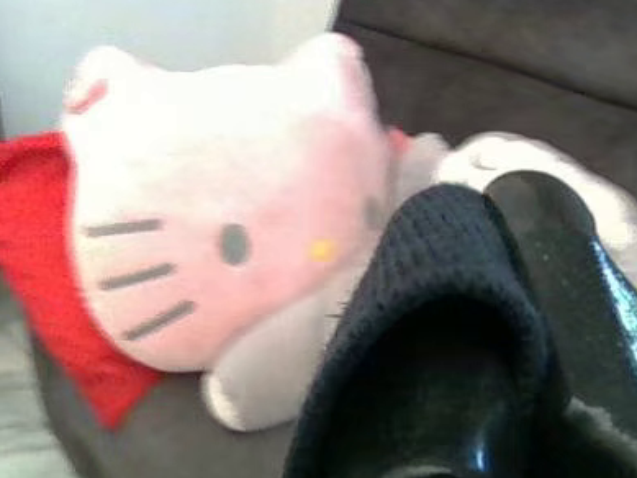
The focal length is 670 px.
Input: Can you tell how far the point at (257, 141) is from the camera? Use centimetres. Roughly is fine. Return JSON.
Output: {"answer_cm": 67}
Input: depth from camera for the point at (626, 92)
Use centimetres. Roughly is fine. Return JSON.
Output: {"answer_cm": 82}
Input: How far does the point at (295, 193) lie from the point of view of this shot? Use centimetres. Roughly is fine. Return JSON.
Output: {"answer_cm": 67}
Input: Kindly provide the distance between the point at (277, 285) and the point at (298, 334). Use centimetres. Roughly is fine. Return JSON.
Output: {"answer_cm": 6}
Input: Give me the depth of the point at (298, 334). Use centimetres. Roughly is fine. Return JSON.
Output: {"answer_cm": 62}
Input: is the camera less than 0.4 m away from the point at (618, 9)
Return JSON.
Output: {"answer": false}
